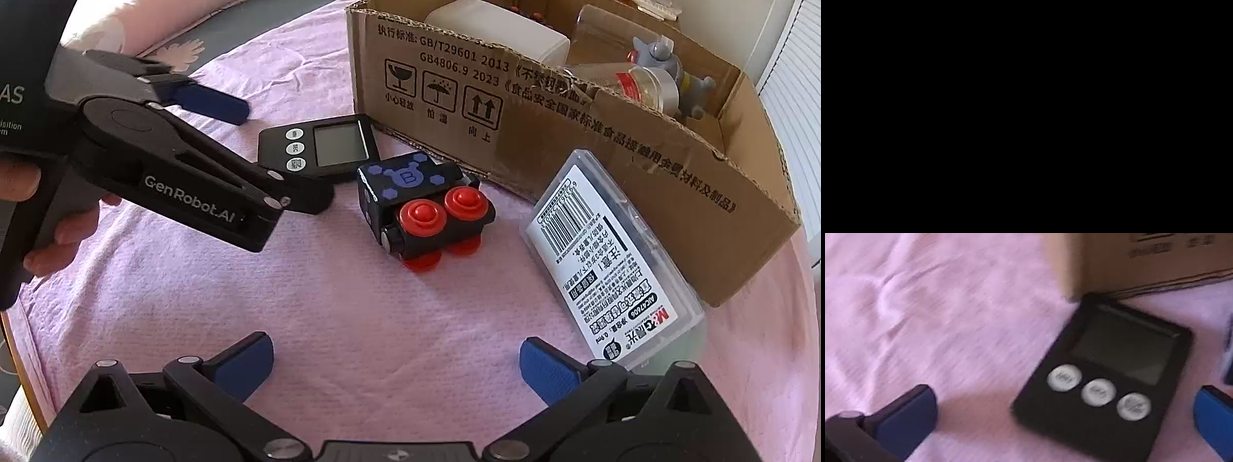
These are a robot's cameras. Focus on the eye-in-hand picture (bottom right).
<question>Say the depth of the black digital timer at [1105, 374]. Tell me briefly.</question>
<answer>The depth of the black digital timer at [1105, 374] is 15.5 centimeters.</answer>
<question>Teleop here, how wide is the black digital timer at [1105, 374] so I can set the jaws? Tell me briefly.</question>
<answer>Measured across, the black digital timer at [1105, 374] comes to 5.1 centimeters.</answer>
